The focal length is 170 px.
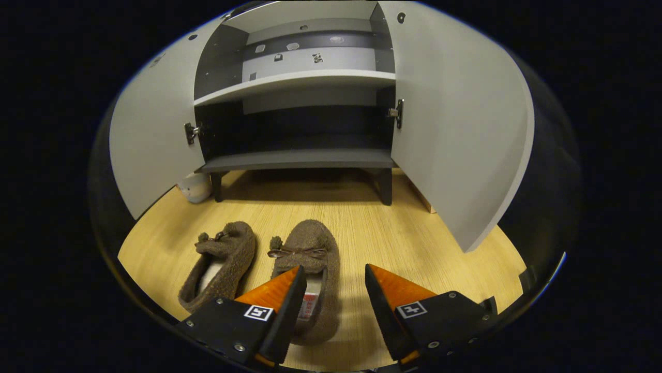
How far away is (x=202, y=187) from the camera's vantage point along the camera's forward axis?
0.396 metres

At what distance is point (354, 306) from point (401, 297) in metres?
0.167

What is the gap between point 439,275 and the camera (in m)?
0.220

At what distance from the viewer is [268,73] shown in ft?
1.452

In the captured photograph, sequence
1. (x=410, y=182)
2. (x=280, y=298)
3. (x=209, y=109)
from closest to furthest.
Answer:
(x=280, y=298) → (x=209, y=109) → (x=410, y=182)

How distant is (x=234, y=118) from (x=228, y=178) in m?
0.261

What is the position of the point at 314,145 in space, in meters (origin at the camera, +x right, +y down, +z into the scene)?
(-0.047, -0.138, 0.433)

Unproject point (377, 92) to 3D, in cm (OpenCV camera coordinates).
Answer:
(16.3, -39.9, 48.0)

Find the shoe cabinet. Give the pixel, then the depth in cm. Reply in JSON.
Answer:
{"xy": [300, 158], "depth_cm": 35.1}

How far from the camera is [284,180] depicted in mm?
530

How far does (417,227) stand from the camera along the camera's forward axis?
34.0 centimetres

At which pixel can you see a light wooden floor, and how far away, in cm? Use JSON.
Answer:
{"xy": [393, 233], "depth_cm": 33.0}

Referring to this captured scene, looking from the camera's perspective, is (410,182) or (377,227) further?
(410,182)

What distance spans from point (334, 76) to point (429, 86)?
0.186 meters

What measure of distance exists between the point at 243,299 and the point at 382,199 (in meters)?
0.397

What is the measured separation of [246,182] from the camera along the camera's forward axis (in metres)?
0.520

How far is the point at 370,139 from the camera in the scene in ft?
1.647

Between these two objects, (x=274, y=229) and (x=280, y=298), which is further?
(x=274, y=229)

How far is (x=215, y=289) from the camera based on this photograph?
0.428 feet
